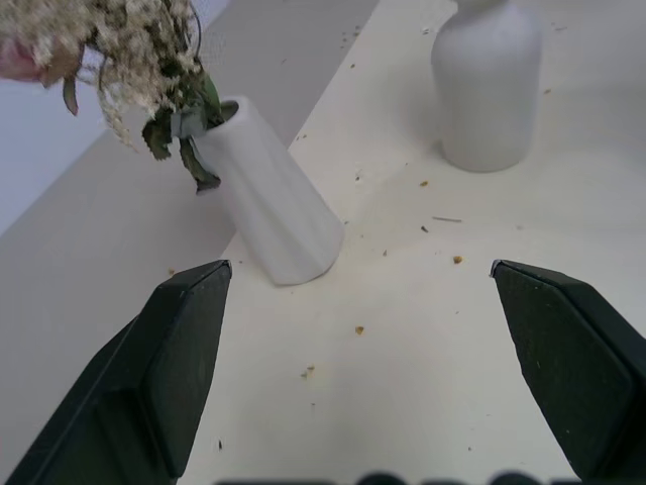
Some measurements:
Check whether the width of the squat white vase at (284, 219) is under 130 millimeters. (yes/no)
Yes
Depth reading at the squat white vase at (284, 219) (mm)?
285
